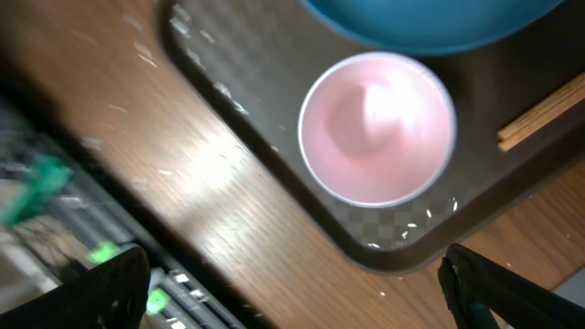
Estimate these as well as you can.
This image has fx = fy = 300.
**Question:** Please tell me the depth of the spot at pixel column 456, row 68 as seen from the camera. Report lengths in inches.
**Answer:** I'd say 8.5 inches.

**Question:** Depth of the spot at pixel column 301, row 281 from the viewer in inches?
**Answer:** 10.3 inches, roughly.

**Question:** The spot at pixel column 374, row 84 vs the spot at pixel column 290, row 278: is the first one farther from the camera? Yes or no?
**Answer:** no

